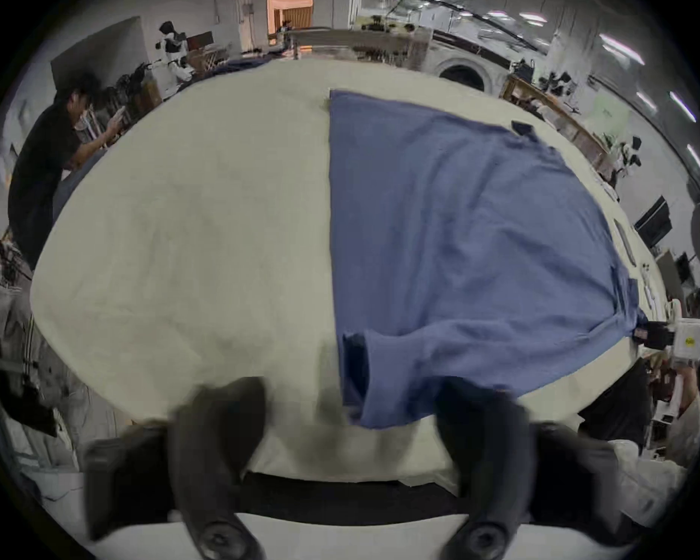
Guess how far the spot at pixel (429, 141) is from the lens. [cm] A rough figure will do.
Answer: 24 centimetres.
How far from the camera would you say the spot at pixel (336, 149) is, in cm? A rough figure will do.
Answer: 21 centimetres.
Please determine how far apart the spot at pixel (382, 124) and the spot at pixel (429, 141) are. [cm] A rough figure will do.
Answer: 7 centimetres.
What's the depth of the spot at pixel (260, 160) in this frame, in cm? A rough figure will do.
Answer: 19 centimetres.
